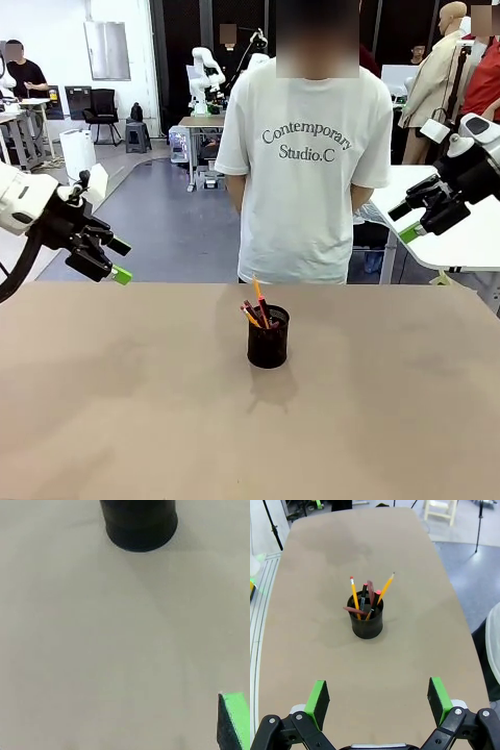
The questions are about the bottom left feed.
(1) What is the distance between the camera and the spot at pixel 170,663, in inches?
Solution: 15.9 inches
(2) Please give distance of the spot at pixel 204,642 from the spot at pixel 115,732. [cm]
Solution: 12.3 centimetres
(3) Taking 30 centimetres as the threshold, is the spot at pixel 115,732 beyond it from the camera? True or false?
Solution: true
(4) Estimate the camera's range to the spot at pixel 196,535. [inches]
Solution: 17.7 inches
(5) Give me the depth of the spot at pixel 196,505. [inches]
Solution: 18.2 inches
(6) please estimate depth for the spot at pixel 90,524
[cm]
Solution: 47.1 centimetres
